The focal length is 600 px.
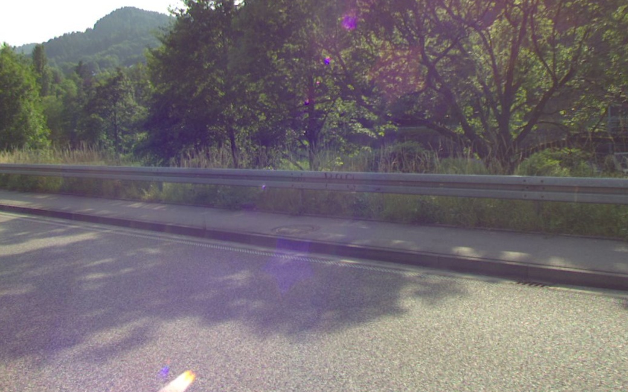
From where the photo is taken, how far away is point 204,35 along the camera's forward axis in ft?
82.8

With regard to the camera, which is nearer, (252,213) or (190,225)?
(190,225)

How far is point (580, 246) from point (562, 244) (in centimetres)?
20

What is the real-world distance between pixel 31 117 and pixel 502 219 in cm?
5932

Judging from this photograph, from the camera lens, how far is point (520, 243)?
7.61m

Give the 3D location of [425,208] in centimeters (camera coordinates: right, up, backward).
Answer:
(166, -17, -925)

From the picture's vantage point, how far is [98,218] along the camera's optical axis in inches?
450

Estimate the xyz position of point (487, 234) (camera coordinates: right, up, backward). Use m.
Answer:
(2.28, -0.48, -8.20)

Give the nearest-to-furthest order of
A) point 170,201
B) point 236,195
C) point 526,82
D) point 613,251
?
point 613,251, point 236,195, point 170,201, point 526,82

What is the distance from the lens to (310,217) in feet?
33.7

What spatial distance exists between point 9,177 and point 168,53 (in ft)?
38.2

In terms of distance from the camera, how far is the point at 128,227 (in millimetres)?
10835

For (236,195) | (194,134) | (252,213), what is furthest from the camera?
(194,134)

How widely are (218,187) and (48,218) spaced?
12.2 feet

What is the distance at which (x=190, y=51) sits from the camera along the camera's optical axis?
25353 mm

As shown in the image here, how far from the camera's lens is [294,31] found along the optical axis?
26.3m

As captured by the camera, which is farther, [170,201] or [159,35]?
[159,35]

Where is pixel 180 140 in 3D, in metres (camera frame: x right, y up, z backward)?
(-5.74, 2.33, -25.41)

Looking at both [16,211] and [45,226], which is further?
[16,211]

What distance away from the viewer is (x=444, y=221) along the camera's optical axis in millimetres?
8974

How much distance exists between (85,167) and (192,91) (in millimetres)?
11002

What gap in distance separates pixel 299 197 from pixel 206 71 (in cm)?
1714

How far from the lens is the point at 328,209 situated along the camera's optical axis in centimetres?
1029
